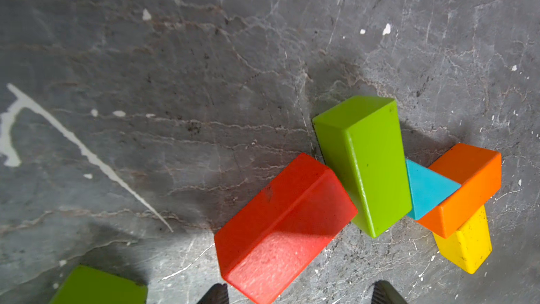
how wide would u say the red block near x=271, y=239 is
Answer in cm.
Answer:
Approx. 3.8cm
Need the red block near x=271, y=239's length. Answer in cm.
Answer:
Approx. 5.8cm
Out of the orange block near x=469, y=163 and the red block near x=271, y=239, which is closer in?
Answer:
The red block
